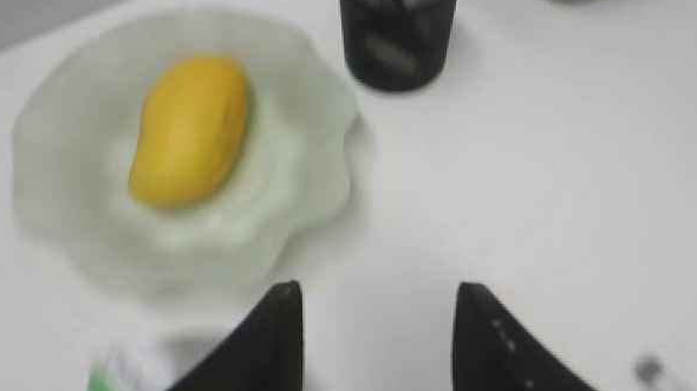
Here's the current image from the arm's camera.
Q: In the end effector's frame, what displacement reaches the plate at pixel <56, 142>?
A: 0.199m left, 0.041m down and 0.251m forward.
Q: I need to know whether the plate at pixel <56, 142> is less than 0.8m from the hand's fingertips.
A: Yes.
